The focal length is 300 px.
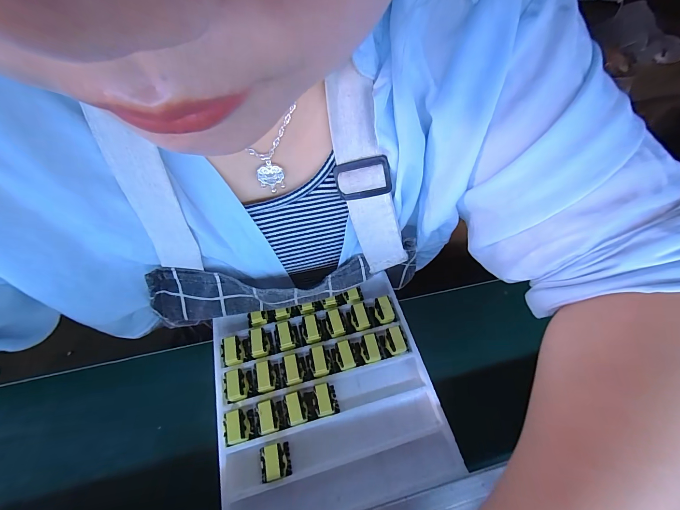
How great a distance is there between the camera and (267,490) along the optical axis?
22.6 centimetres

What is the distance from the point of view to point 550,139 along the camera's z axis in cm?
15.7

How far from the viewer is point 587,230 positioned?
160mm

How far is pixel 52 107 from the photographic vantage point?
14.8cm

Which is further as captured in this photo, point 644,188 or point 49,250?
point 49,250

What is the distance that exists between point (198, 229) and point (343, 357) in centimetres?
15.8

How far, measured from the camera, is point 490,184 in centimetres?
18.2

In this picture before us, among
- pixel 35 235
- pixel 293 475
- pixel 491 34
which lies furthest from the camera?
pixel 293 475

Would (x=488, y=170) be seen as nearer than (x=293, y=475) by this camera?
Yes

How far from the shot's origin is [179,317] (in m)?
0.260

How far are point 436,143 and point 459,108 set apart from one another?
0.080 ft

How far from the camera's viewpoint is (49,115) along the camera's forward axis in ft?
0.490

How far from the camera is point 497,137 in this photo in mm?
165

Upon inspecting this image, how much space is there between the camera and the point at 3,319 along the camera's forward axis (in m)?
0.206

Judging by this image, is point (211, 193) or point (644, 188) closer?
point (644, 188)

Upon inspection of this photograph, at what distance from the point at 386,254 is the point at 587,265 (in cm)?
12.6

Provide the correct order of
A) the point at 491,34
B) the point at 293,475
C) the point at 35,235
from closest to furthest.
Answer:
the point at 491,34
the point at 35,235
the point at 293,475

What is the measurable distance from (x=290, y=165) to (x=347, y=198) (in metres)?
0.046

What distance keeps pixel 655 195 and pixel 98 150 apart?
29.7cm

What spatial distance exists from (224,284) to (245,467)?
0.144m

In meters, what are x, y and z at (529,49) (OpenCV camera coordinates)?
(0.094, -0.102, 0.149)

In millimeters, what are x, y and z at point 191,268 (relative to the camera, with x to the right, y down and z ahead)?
(-112, 10, 227)

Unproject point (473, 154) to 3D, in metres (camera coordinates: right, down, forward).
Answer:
(0.079, -0.059, 0.177)
